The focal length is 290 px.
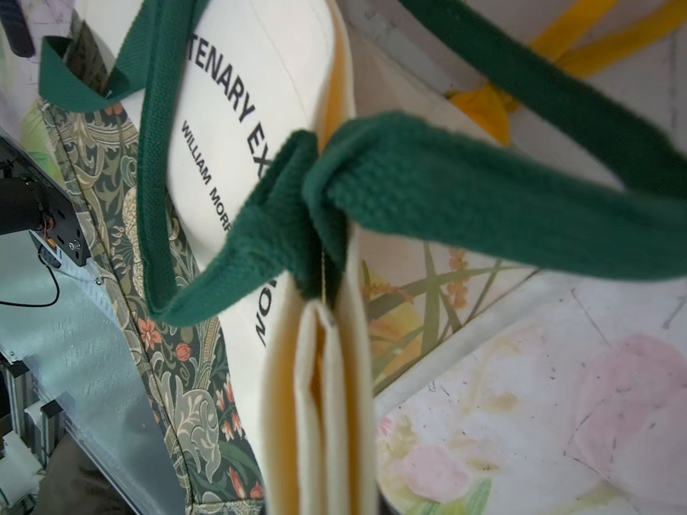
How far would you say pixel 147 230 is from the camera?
183 mm

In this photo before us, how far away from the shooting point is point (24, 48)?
26.8cm

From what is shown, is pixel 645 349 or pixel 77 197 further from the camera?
pixel 77 197

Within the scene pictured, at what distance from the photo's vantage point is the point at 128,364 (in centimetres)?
39.2

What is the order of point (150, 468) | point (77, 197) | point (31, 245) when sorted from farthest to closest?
1. point (150, 468)
2. point (31, 245)
3. point (77, 197)

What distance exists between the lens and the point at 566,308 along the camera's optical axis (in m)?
0.177

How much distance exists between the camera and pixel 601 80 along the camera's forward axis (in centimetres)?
14.1

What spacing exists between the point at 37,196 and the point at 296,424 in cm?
46.9

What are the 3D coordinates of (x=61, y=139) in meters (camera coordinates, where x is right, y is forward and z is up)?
(-0.271, 0.251, 0.105)

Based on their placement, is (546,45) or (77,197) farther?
(77,197)

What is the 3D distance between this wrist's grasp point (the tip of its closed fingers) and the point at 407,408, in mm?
170

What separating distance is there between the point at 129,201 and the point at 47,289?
38.2cm

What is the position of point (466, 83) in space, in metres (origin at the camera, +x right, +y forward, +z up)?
(0.065, 0.158, 0.086)

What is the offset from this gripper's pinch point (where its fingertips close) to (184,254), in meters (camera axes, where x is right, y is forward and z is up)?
(-0.103, 0.097, 0.051)

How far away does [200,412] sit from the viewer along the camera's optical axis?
0.716 feet

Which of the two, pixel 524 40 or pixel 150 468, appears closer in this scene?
pixel 524 40

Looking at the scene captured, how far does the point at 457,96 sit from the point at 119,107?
0.226m

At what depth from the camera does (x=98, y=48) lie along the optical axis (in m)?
0.189

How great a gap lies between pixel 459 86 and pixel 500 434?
21.7 centimetres

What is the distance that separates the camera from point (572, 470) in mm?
208

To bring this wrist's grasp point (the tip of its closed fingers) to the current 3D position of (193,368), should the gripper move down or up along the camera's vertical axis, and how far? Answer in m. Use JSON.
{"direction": "down", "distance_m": 0.030}

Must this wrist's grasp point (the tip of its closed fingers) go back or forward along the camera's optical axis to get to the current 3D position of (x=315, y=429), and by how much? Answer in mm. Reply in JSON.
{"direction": "back", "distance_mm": 32}

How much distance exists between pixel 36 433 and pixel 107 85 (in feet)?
2.910

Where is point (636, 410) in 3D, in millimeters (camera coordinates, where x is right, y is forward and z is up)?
(166, 182, -81)

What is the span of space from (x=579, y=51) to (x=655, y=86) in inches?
1.31

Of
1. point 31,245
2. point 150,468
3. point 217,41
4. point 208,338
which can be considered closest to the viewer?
point 217,41

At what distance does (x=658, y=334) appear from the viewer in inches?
6.55
